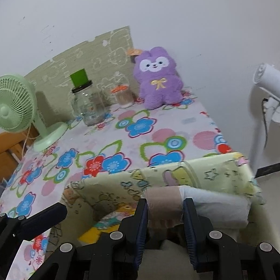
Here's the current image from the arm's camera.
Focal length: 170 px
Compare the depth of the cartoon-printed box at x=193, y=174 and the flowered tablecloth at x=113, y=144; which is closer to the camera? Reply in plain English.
In the comparison between the cartoon-printed box at x=193, y=174 and the flowered tablecloth at x=113, y=144, the closer to the camera is the cartoon-printed box.

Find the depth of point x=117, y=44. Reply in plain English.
The distance from the camera to point x=117, y=44 comes out to 52.4 cm.

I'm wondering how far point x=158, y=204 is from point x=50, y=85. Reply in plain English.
The actual distance between point x=50, y=85 and point x=158, y=204 is close to 68.8 cm.

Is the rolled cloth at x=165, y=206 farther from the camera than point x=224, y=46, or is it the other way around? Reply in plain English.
Seen from the camera, of the rolled cloth at x=165, y=206 and point x=224, y=46 the further one is point x=224, y=46.

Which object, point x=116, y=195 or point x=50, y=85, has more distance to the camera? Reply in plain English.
Measured from the camera, the farther of point x=116, y=195 and point x=50, y=85 is point x=50, y=85.

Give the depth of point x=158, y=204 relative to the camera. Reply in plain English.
From the lens, point x=158, y=204 is about 11.1 cm away.

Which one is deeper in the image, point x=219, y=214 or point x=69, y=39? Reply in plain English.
Of point x=69, y=39 and point x=219, y=214, the one with the larger depth is point x=69, y=39.

